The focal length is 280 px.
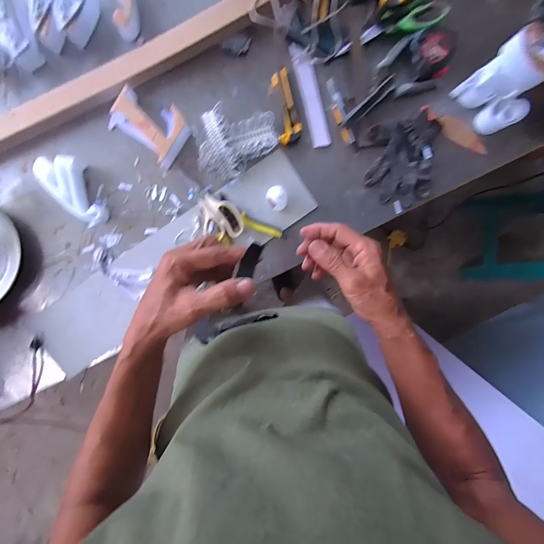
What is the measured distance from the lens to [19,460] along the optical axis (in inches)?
51.37

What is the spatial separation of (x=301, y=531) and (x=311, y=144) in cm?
58.1

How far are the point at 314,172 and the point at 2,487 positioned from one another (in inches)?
73.74

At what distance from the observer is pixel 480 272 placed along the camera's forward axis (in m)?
1.352

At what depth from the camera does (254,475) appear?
219 mm

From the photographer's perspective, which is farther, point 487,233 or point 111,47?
point 487,233

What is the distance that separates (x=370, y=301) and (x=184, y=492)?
0.794 ft

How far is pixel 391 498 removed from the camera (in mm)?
196

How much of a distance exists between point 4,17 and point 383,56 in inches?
26.91

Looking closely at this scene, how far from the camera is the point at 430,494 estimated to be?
0.689 feet

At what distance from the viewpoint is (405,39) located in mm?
552

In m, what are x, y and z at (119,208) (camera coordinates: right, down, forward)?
(-0.301, -0.126, 0.562)

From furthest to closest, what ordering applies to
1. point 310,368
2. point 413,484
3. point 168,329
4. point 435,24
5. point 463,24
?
point 463,24 → point 435,24 → point 310,368 → point 168,329 → point 413,484

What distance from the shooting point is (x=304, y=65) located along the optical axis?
559 millimetres

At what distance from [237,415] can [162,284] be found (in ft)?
0.496

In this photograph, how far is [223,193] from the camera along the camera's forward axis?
0.565 metres

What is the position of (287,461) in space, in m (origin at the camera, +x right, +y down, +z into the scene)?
(0.012, 0.151, 0.226)

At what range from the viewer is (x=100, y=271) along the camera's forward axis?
0.554m

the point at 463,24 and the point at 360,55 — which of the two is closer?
the point at 360,55

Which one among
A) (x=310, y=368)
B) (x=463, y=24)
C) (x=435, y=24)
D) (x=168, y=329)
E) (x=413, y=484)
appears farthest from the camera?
(x=463, y=24)

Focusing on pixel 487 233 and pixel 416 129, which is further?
pixel 487 233

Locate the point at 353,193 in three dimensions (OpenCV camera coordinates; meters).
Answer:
(0.166, -0.160, 0.580)

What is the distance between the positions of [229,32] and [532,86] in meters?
0.559
